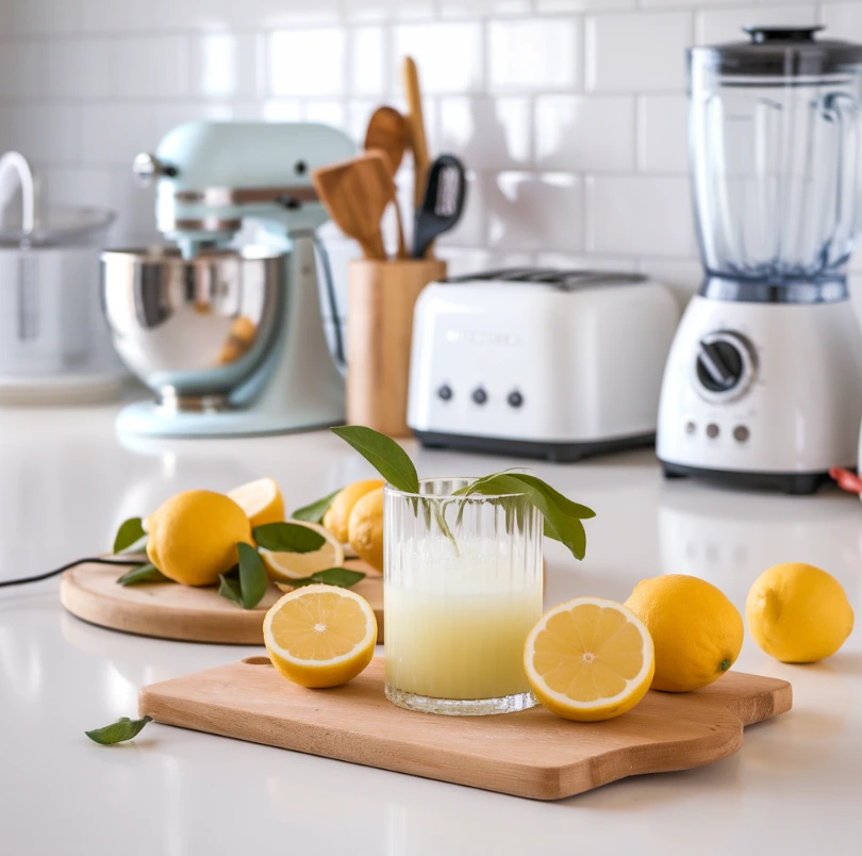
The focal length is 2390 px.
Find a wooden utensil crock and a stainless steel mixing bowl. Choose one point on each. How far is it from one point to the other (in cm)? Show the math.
Wooden utensil crock: pixel (383, 340), depth ≈ 259.6 cm
Stainless steel mixing bowl: pixel (193, 319), depth ≈ 262.5 cm
Gap in the image plane ≈ 21.1 cm
Depth gap = 262.5 - 259.6 = 2.9 cm
Distance = √(gap in the image plane² + depth gap²) = √(21.1² + 2.9²) = 21.3 cm
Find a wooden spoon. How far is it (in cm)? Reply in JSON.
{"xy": [394, 149], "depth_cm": 270.4}
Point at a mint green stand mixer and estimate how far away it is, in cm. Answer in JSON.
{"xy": [228, 293], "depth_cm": 263.7}
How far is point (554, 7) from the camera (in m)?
2.675
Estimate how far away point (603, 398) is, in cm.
245.6
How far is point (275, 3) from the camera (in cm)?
293.8
